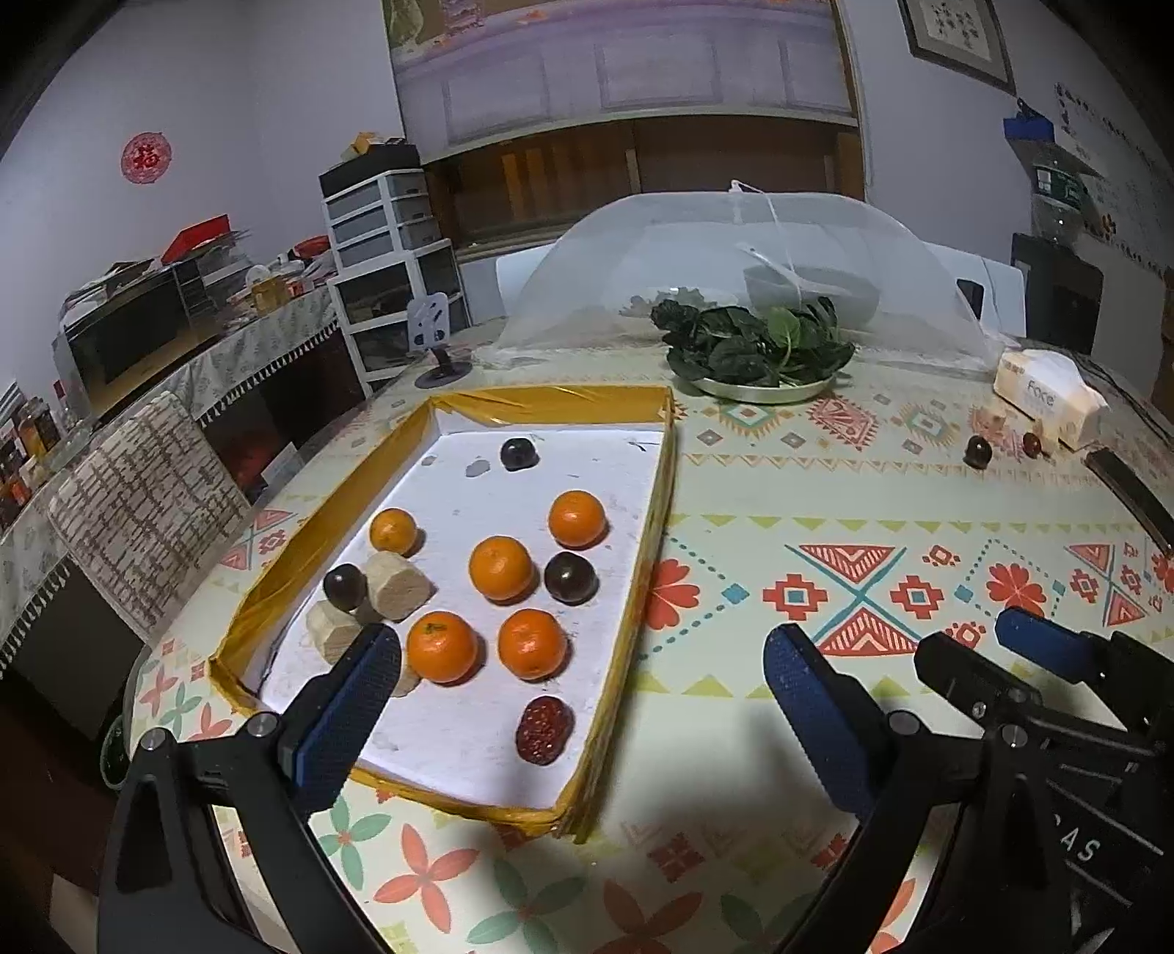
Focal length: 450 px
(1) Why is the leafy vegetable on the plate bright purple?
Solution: The leafy vegetable isn't purple; it is dark green.
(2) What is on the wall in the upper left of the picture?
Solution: a round red paper decoration
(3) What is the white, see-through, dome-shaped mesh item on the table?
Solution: a food cover
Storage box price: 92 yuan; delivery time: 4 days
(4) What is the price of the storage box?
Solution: 92 yuan
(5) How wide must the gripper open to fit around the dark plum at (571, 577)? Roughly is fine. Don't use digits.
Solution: thirty-one millimetres
